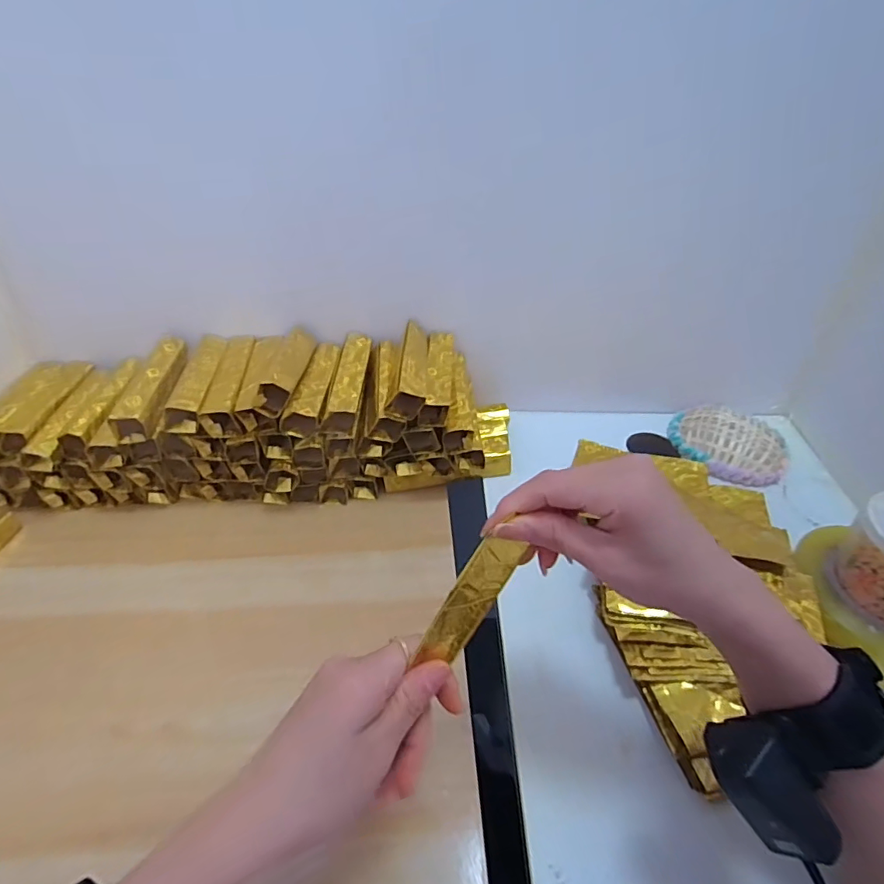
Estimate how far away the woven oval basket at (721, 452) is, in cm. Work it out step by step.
Edges: (667, 426), (788, 463)
Real span ≈ 14.1 cm
Span in the image = √((788 - 667)² + (463 - 426)²) = 127 px
Focal length ≈ 530 px
Depth = focal length · real span / span in the image = 530 · 14.1 / 127 = 58.8 cm
